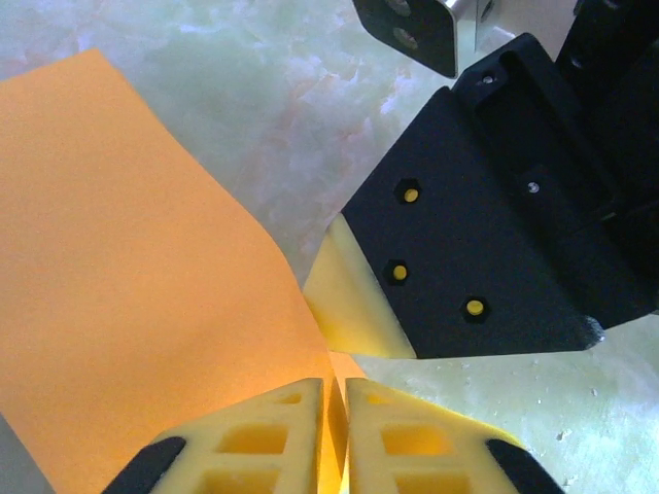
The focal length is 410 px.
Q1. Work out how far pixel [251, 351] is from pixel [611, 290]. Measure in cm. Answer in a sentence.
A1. The distance separating pixel [251, 351] and pixel [611, 290] is roughly 11.6 centimetres.

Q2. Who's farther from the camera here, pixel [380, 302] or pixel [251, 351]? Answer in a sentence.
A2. Out of pixel [380, 302] and pixel [251, 351], the one further from the camera is pixel [251, 351].

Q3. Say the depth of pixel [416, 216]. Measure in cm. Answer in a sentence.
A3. Measured from the camera, pixel [416, 216] is 8.6 centimetres away.

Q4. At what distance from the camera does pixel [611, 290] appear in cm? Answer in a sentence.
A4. The range from the camera to pixel [611, 290] is 7.7 centimetres.

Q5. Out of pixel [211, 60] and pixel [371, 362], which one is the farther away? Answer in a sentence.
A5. Of pixel [211, 60] and pixel [371, 362], the more remote from the camera is pixel [211, 60].

